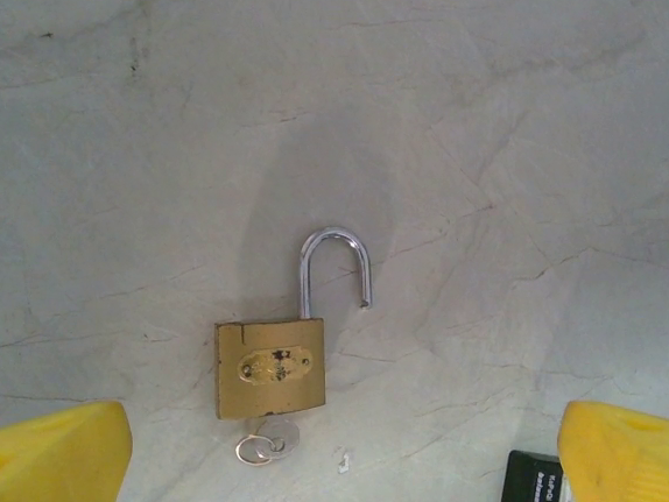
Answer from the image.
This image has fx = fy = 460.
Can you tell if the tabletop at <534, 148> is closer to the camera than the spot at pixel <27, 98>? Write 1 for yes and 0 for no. 0
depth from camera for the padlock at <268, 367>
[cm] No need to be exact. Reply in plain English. The range from the camera to the padlock at <268, 367> is 19 centimeters.
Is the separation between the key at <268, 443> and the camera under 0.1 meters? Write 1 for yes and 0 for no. 0
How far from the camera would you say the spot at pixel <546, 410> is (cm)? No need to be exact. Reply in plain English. From the viewpoint of this photo, the spot at pixel <546, 410> is 27 centimeters away.
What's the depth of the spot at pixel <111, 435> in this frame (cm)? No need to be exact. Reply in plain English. In this image, the depth of the spot at pixel <111, 435> is roughly 9 centimeters.
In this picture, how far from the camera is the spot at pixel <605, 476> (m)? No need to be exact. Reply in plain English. Looking through the camera, the spot at pixel <605, 476> is about 0.08 meters away.
